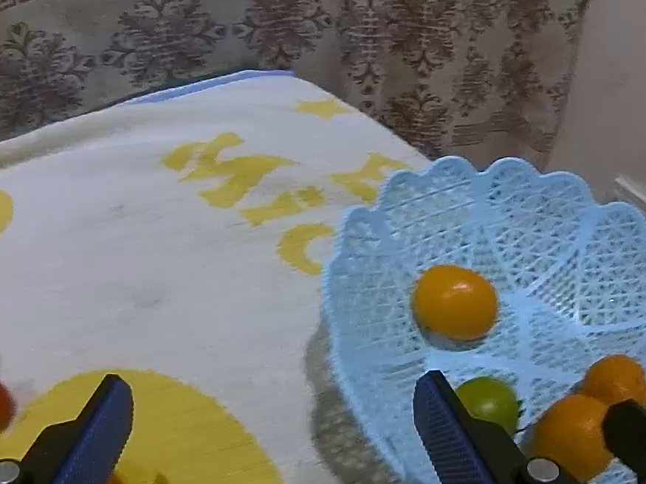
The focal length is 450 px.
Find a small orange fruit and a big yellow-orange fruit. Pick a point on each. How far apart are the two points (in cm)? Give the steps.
Small orange fruit: pixel (566, 436), depth ≈ 14.3 cm
Big yellow-orange fruit: pixel (455, 302), depth ≈ 20.0 cm
Offset in the image plane ≈ 5.9 cm
Depth offset = 20.0 − 14.3 = 5.7 cm
Distance = √(offset in the image plane² + depth offset²) = √(5.9² + 5.7²) = 8.2 cm
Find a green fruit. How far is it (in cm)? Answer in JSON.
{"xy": [489, 399], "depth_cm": 16.0}
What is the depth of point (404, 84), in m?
0.58
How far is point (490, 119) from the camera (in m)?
0.86
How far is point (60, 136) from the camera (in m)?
0.38
